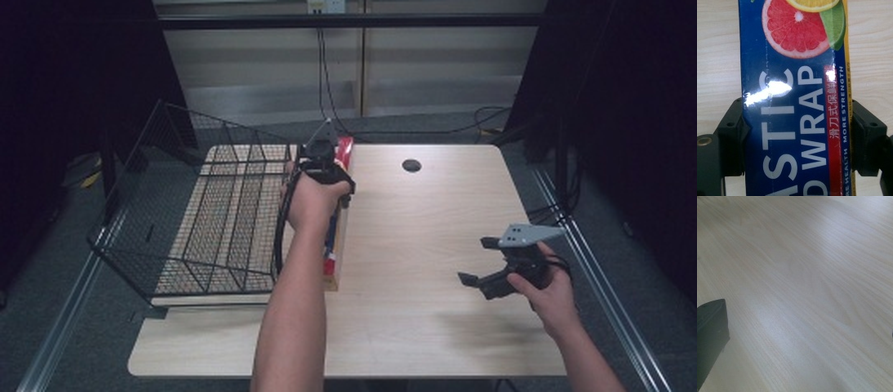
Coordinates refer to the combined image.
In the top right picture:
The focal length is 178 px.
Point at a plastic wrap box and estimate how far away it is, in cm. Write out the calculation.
Pixel: (792, 101)
Edge pixels: (741, 99), (849, 95)
Apparent size = √((849 - 741)² + (99 - 95)²) = 108 px
Actual size ≈ 4.8 cm
Distance = focal length · actual size / apparent size = 178 · 4.8 / 108 = 7.9 cm
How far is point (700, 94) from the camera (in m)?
0.23
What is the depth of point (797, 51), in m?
0.08
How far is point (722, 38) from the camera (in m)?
0.23
